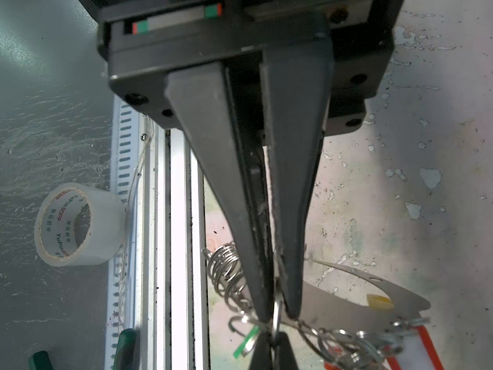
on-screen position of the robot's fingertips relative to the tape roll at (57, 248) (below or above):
below
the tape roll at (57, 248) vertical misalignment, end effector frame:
12 centimetres down
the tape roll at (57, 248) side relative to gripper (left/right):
left
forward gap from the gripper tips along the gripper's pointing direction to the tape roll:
21 centimetres
